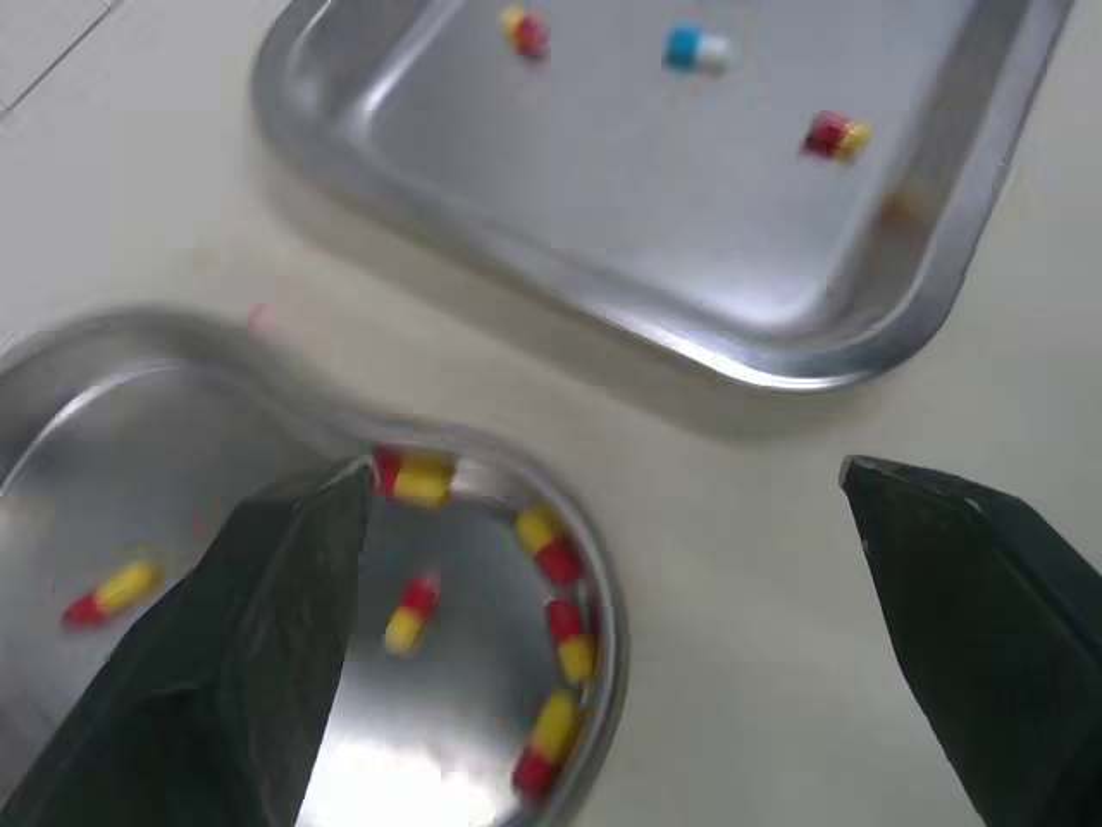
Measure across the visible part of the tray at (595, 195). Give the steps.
Actual size: about 18.2 cm
Edge pixels: (343, 195), (996, 195)
Size in pixels = 996 - 343 = 653 px
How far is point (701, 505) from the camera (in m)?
0.174
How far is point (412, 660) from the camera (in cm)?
16.8
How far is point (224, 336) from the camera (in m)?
0.194
